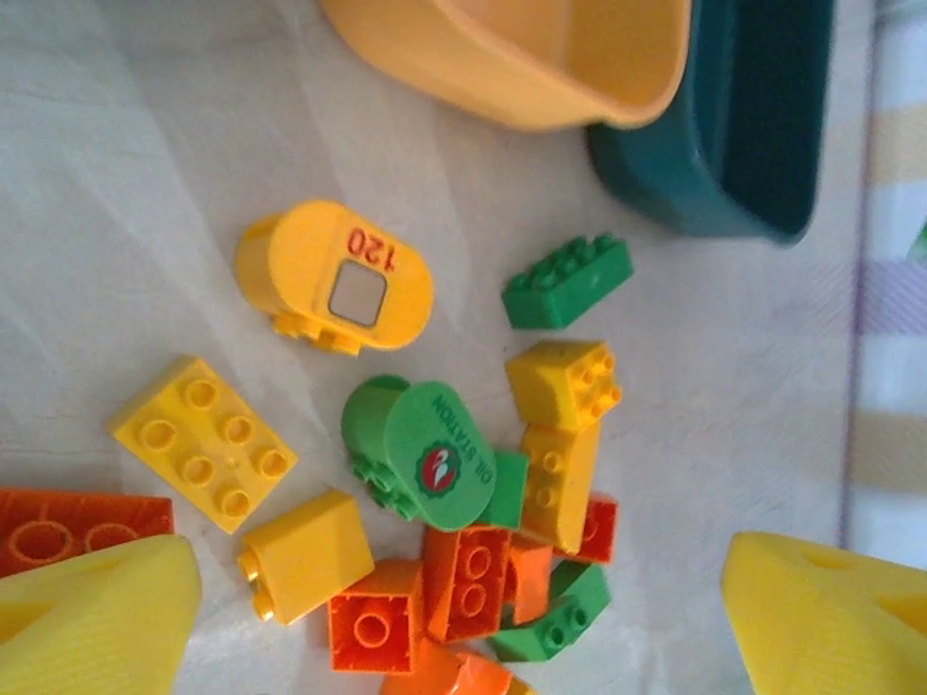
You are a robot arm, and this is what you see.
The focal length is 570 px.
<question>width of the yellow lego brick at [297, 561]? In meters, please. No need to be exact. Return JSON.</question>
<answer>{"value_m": 0.04}</answer>
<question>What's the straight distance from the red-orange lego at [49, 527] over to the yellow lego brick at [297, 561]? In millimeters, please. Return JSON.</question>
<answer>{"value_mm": 76}</answer>
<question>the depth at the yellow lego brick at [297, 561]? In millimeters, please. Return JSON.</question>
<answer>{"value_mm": 196}</answer>
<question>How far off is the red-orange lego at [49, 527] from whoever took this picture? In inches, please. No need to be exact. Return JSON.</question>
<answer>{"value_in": 6}</answer>
